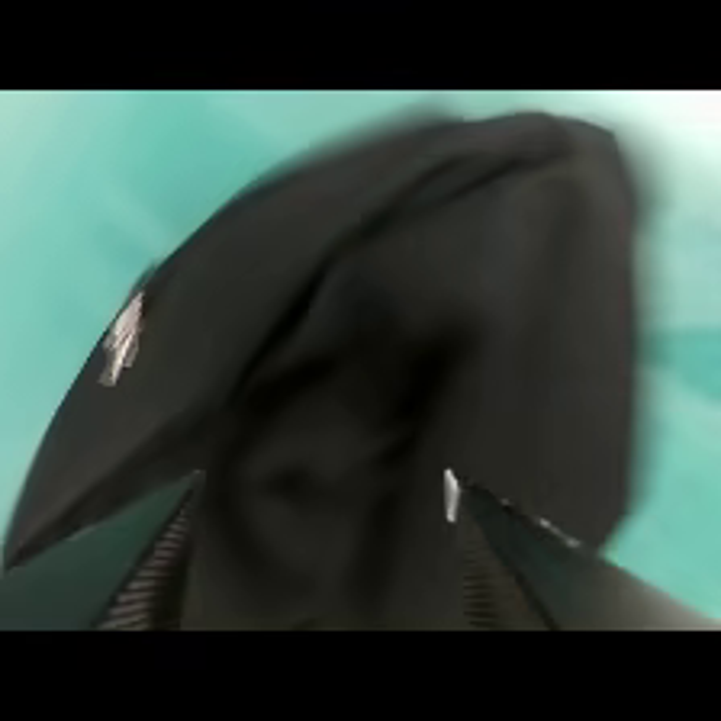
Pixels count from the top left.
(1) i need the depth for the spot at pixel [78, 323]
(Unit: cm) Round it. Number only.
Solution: 40
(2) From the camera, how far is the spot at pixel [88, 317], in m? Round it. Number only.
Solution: 0.40
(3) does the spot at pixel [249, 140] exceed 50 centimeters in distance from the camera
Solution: No
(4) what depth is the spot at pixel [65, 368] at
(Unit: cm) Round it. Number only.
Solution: 40
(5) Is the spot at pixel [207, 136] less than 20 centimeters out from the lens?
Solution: No
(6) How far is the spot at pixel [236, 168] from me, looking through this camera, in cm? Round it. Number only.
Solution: 40
